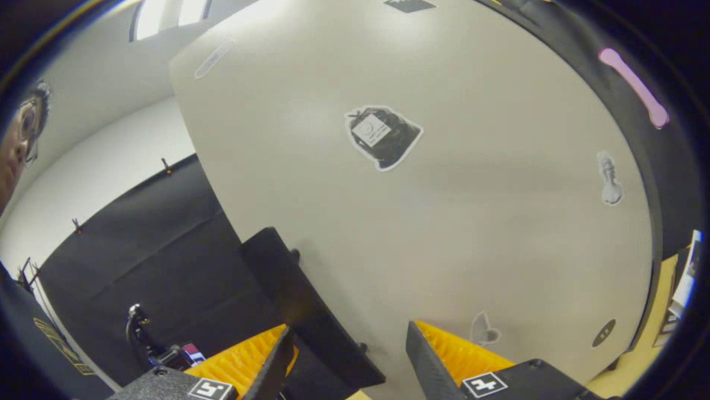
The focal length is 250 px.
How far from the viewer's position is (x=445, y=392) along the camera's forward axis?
2.45 inches

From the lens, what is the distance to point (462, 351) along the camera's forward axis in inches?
3.37

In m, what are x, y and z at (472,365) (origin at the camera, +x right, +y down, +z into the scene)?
(0.056, 0.081, 0.074)

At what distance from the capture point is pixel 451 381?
0.209ft

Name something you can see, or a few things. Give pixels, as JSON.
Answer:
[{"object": "dark handle", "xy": [303, 316]}]

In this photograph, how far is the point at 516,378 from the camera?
0.051 metres

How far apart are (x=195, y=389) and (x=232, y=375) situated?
2.4 centimetres

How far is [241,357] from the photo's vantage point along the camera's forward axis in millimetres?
83

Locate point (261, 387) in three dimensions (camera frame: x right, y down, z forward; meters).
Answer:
(-0.040, 0.089, 0.066)

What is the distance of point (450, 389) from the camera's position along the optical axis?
0.059 metres

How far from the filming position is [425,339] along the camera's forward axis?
100mm

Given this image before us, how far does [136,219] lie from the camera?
478 mm
